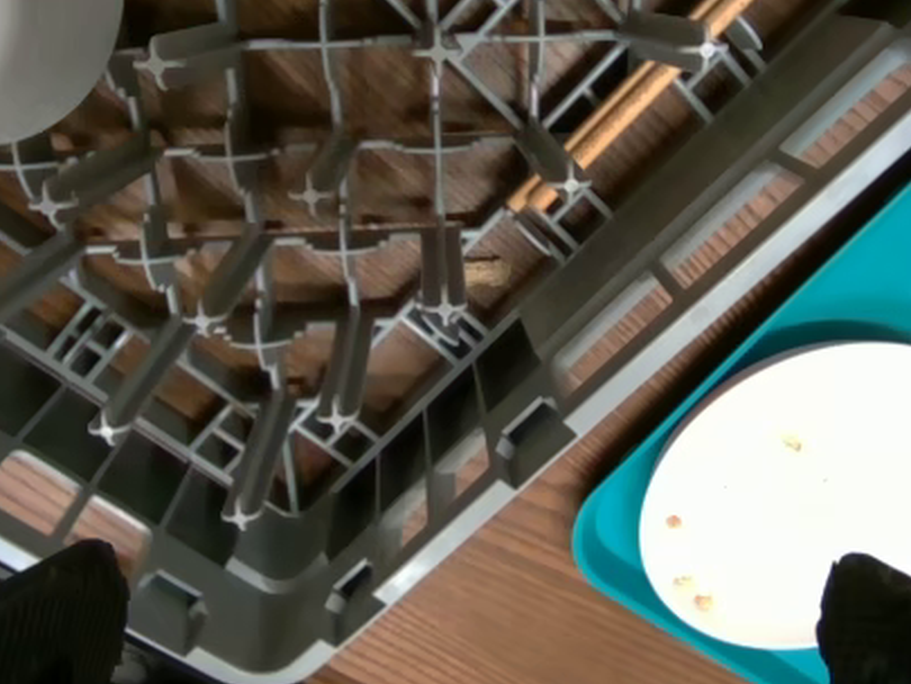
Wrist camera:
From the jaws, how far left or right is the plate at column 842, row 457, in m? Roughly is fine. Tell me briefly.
0.18 m to the right, roughly.
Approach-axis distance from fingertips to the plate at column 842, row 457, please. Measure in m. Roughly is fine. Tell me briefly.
About 0.23 m.
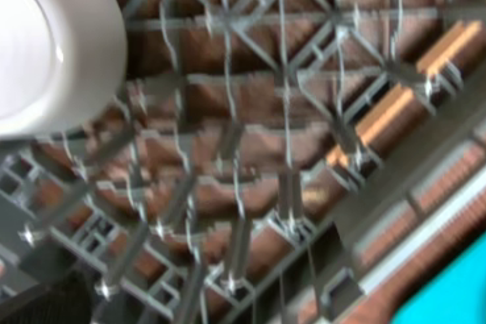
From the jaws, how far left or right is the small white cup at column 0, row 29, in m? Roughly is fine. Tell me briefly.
0.14 m to the left, roughly.
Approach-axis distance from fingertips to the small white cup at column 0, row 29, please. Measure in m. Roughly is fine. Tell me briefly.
About 0.13 m.
